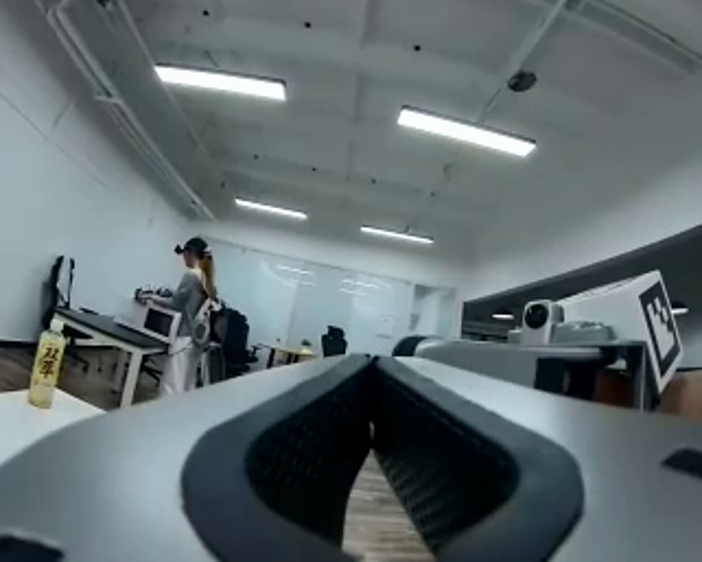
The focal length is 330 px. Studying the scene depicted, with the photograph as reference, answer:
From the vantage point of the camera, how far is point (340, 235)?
233.00 inches

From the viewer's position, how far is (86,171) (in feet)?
10.407

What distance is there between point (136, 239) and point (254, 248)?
6.454ft

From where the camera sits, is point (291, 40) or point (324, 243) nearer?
point (291, 40)

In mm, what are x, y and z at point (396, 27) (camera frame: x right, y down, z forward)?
(388, -2182, 2296)

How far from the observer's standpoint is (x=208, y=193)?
18.872 feet

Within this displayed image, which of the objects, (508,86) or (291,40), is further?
(291,40)

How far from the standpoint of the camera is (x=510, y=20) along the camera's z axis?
194.3 centimetres

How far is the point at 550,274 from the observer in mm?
3854

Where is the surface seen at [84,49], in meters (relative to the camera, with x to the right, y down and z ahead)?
(-2.379, -1.832, 1.956)

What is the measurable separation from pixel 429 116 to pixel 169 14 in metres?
2.883

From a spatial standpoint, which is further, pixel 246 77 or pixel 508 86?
pixel 246 77

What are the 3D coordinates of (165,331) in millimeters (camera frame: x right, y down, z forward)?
(-1415, 431, 2429)

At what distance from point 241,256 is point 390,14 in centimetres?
460.3

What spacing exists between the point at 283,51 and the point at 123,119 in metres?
2.028

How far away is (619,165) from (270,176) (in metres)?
5.307

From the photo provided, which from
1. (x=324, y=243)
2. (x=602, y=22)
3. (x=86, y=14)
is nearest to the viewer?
(x=602, y=22)

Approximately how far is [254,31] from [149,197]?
10.436ft

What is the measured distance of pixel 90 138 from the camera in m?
3.063

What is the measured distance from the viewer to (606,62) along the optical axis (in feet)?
6.577

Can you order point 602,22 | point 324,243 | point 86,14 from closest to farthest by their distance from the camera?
point 602,22 → point 86,14 → point 324,243

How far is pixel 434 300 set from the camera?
6.036 metres

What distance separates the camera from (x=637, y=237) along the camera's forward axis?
98.09 inches
